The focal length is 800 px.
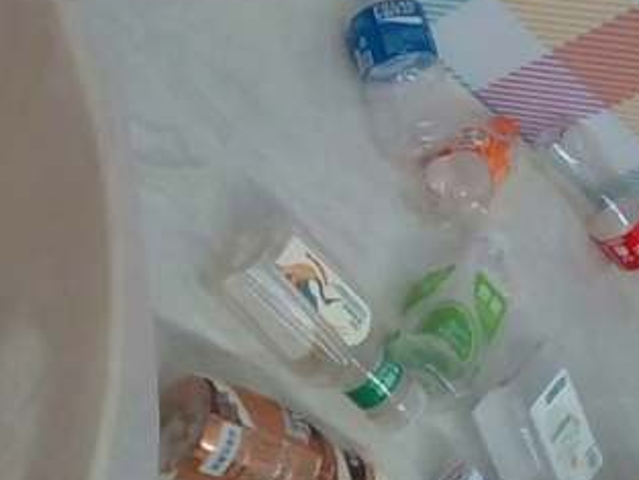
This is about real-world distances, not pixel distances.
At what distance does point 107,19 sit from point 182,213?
13.5 cm

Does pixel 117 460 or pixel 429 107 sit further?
pixel 429 107

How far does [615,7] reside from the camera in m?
0.65

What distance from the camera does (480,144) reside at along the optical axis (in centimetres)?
64.3

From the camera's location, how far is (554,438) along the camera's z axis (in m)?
0.60

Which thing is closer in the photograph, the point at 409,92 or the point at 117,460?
the point at 117,460

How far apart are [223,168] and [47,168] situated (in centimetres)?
38.7

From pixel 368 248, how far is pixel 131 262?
46.5cm

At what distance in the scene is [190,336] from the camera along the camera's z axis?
1.612ft

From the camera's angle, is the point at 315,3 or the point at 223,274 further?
the point at 315,3

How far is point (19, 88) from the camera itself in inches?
6.31

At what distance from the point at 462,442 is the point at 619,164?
0.35 meters

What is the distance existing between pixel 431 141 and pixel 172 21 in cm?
23.9

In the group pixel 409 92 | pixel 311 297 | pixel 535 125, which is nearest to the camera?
pixel 311 297

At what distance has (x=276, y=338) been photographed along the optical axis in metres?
0.50

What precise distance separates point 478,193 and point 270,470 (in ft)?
0.96

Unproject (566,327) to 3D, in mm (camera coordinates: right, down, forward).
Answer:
(229, 81, 740)

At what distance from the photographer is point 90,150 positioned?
0.484ft

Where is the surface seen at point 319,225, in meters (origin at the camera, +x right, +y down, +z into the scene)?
(0.000, -0.011, 0.581)

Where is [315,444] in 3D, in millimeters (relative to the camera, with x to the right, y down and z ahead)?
(-2, 116, 464)

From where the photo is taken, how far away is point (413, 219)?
646 mm

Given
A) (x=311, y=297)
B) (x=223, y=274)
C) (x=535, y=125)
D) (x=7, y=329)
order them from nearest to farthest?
(x=7, y=329), (x=311, y=297), (x=223, y=274), (x=535, y=125)

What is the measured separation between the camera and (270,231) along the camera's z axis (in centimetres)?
53.7
